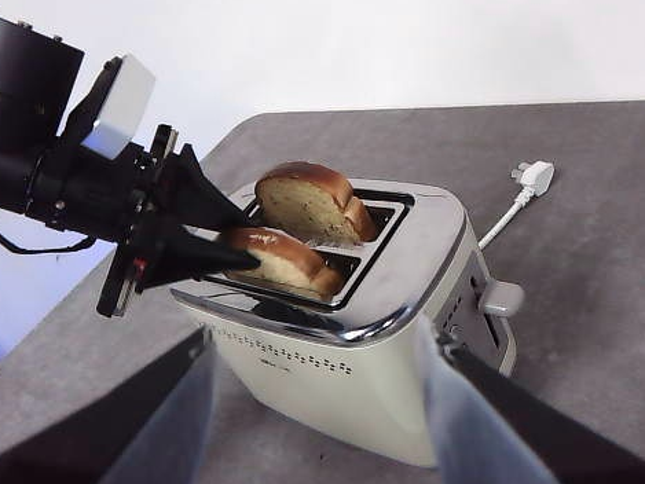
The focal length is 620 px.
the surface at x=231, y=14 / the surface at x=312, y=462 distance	0.75 meters
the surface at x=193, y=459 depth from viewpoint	0.11 meters
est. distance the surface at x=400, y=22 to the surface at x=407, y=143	0.17 meters
